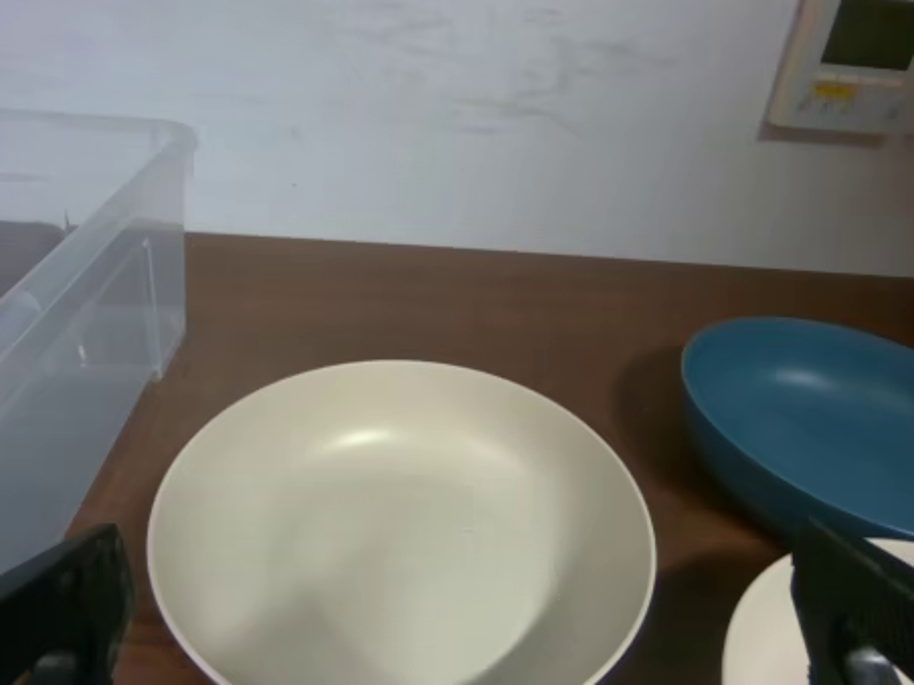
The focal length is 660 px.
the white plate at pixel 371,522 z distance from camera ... 32.2 cm
